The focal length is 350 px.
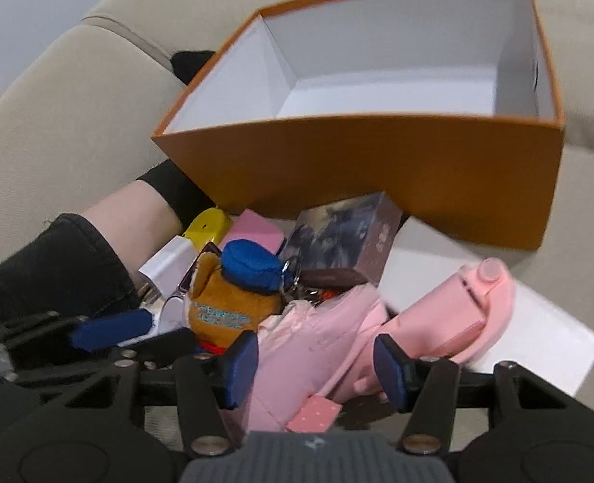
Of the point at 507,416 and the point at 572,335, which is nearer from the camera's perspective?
the point at 507,416

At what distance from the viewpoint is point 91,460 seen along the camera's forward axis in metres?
0.046

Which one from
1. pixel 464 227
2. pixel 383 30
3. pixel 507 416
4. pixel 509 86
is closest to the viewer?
pixel 507 416

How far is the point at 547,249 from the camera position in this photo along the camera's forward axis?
211 millimetres

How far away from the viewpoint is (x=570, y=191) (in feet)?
0.742

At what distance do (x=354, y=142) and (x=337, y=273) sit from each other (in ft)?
0.272

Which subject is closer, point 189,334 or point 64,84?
point 189,334

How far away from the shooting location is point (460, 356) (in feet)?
0.519

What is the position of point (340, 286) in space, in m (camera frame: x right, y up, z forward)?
(0.030, -0.031, 0.245)

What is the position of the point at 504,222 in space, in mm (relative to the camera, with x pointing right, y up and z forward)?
(130, 13, 200)

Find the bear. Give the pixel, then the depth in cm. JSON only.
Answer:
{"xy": [232, 307], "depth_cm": 22.3}

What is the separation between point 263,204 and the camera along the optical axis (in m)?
0.319

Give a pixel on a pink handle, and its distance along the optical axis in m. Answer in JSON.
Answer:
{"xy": [468, 307], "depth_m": 0.161}

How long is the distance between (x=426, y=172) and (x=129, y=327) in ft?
0.658

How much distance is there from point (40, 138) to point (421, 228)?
16.84 inches

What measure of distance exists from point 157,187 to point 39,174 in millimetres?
159

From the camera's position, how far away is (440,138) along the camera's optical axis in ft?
0.544

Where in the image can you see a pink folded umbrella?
[324, 336]

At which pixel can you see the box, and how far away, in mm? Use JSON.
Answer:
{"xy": [372, 158], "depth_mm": 204}

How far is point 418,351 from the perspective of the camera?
0.173 meters

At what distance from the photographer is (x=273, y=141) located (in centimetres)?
22.7
